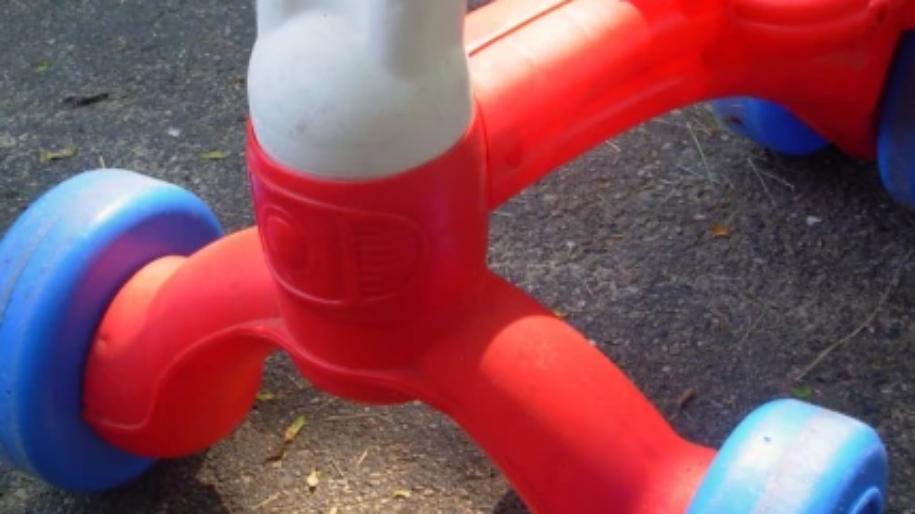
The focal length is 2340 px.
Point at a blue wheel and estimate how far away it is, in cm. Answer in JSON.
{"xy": [65, 318], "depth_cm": 107.9}
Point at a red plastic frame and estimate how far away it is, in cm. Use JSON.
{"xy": [532, 118], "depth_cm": 100.1}
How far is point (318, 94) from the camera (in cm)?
90.9
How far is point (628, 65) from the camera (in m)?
1.041
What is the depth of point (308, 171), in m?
0.924
